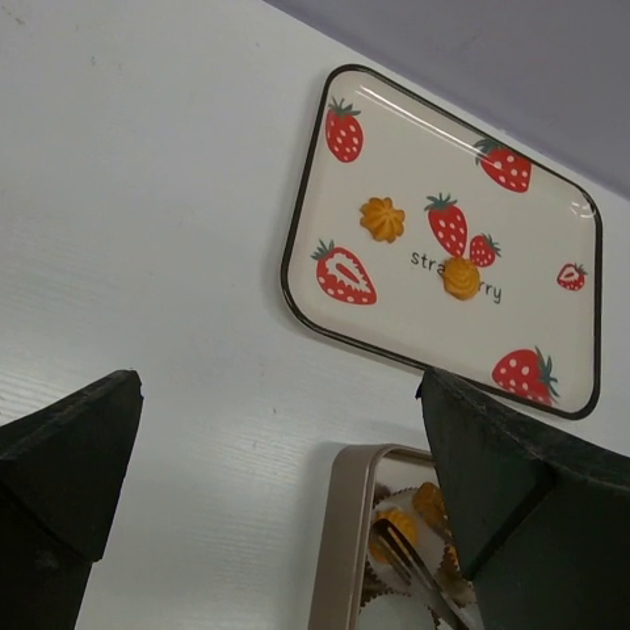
> Please say distance from gripper finger tip until the tray @ (x=441, y=250). Measure in cm.
About 36.8 cm straight-line.
